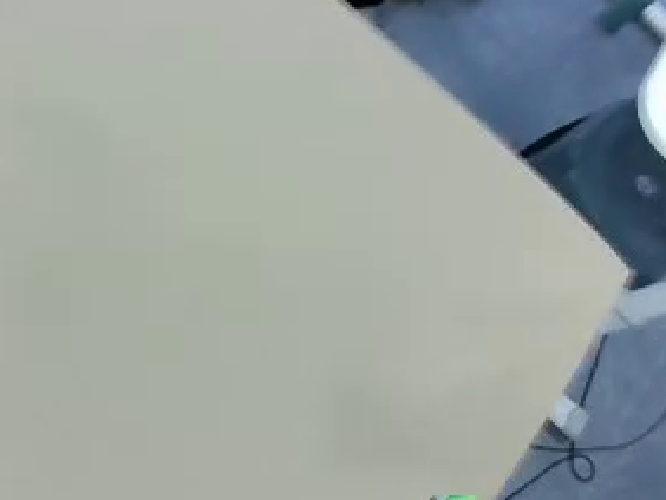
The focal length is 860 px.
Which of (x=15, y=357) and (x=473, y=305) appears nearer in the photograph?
(x=15, y=357)

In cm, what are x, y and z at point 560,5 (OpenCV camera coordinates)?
(55.1, -57.1, 193.1)

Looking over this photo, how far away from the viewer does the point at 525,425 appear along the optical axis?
658 millimetres

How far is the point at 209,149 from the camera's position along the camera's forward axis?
0.623 m

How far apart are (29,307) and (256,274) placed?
0.533 feet

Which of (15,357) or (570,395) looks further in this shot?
(570,395)

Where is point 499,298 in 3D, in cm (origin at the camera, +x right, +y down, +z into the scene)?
(13.3, 3.8, 67.5)

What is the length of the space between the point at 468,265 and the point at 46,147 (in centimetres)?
33.4

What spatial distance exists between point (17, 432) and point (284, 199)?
0.839 ft

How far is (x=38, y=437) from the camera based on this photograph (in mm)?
537

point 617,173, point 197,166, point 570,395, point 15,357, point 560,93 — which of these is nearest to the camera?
point 15,357

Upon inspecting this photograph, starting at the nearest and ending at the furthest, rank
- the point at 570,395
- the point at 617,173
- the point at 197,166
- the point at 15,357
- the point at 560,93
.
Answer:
the point at 15,357
the point at 197,166
the point at 617,173
the point at 570,395
the point at 560,93

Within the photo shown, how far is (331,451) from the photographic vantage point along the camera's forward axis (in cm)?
60.2

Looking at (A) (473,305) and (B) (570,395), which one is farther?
(B) (570,395)

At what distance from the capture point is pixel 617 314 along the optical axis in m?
1.247

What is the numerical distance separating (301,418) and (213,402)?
0.211ft

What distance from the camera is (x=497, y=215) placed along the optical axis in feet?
2.269

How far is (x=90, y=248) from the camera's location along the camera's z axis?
22.75 inches

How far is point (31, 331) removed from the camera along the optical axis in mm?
552

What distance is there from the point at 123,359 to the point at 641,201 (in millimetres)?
1018

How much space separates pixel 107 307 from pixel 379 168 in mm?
236

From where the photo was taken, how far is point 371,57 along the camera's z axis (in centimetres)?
68.8

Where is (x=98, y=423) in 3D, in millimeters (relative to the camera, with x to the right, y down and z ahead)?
(-156, 117, 552)
